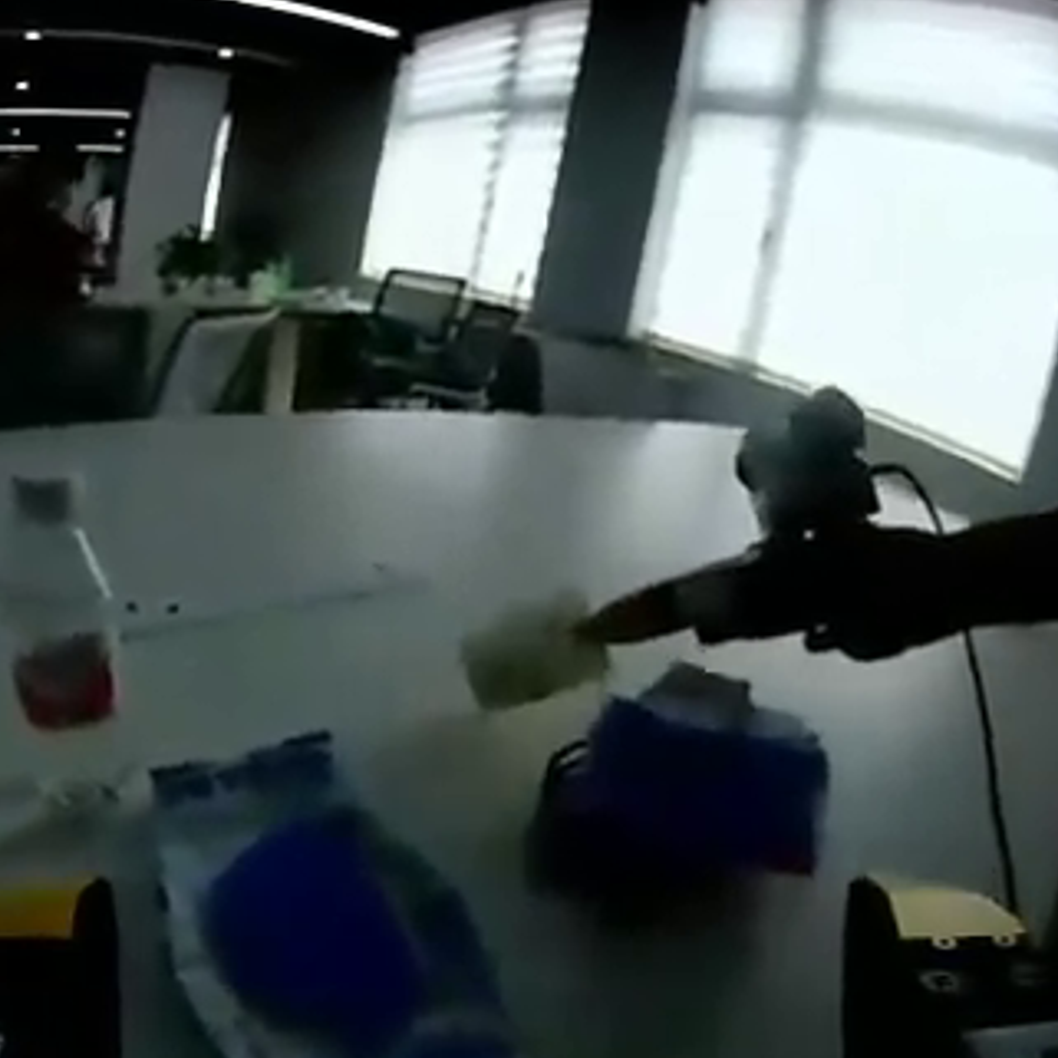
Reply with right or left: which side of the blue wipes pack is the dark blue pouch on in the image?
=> Right
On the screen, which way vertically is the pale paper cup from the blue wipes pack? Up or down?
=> Up
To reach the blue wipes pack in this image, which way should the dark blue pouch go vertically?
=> Down
